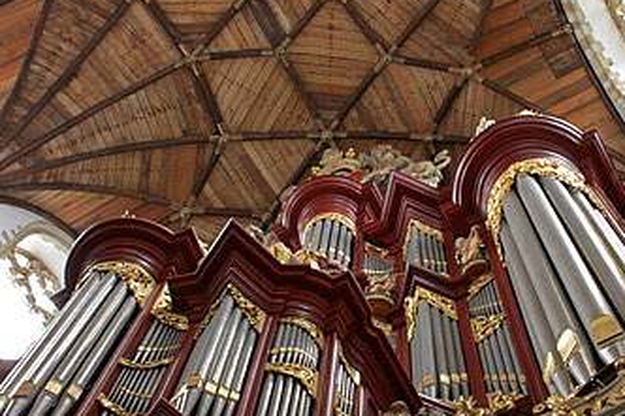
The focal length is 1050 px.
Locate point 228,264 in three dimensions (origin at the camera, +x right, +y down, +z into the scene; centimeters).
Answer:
(-61, 41, 783)

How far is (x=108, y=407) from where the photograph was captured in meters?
6.69

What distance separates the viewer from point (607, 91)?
1408 centimetres

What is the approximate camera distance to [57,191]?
48.3ft

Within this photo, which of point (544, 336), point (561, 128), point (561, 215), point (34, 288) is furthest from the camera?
point (34, 288)

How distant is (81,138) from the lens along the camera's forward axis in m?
14.8

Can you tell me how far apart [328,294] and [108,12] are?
878cm

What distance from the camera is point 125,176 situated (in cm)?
1536

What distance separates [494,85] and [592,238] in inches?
302

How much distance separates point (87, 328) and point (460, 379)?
9.25 ft

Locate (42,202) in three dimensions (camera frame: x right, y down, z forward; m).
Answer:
(-3.64, -0.08, 14.72)

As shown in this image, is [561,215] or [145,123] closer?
[561,215]

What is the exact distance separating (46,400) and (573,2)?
10.2 meters

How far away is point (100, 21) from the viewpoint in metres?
14.9

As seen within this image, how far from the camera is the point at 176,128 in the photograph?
50.9 ft

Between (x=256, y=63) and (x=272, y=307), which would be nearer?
(x=272, y=307)

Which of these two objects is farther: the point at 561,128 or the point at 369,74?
the point at 369,74

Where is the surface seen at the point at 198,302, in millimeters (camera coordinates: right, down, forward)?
(-850, 709, 8067)

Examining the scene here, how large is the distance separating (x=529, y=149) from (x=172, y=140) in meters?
6.65

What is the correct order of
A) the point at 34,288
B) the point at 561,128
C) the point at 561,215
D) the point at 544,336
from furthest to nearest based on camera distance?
1. the point at 34,288
2. the point at 561,128
3. the point at 561,215
4. the point at 544,336

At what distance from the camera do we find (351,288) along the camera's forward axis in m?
7.44

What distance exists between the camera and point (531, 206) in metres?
8.91

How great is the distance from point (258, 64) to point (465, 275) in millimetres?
7174
